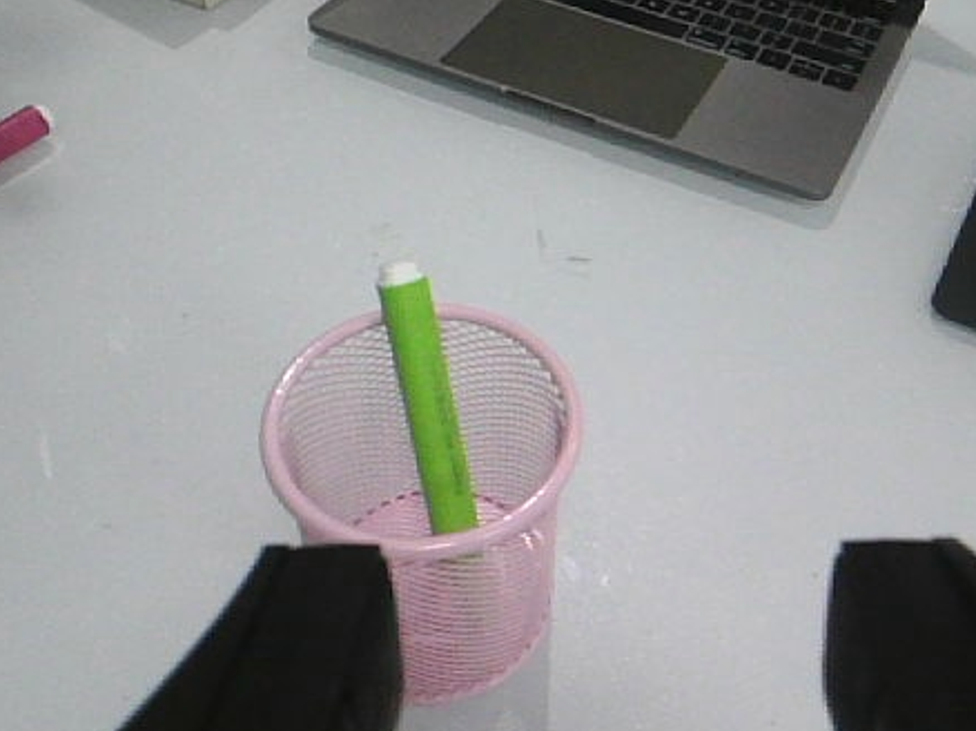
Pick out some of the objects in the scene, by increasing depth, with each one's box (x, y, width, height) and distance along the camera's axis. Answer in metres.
- green marker: [379, 263, 100, 270]; 0.317 m
- pink mesh pen holder: [261, 305, 321, 399]; 0.354 m

